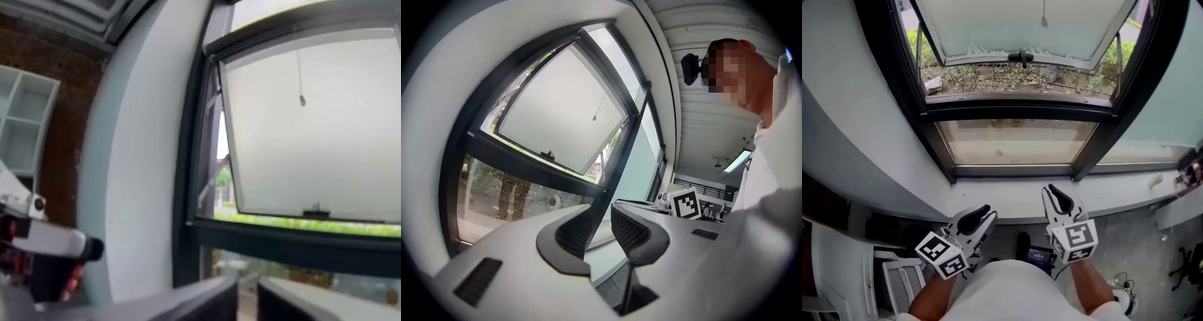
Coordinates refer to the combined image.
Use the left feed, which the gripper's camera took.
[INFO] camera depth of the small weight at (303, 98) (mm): 572
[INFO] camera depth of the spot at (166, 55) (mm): 681
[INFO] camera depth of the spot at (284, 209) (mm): 644
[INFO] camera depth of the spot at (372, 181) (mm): 385
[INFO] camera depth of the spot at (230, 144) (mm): 804
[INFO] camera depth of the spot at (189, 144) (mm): 675
